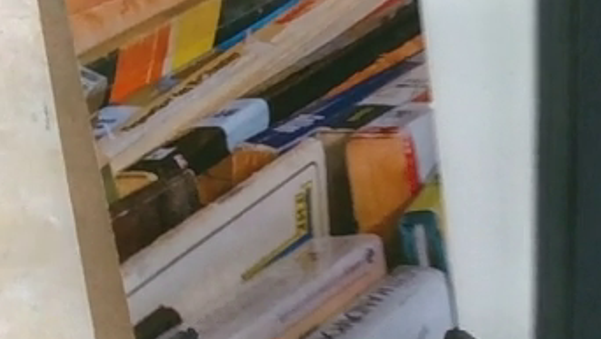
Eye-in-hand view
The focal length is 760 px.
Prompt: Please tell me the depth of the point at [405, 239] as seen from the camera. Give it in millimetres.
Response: 174 millimetres

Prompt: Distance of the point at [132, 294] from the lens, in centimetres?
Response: 16.2 centimetres

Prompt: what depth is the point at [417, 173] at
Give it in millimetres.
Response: 173 millimetres

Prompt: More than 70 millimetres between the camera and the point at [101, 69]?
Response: yep

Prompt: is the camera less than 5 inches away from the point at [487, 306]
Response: nope

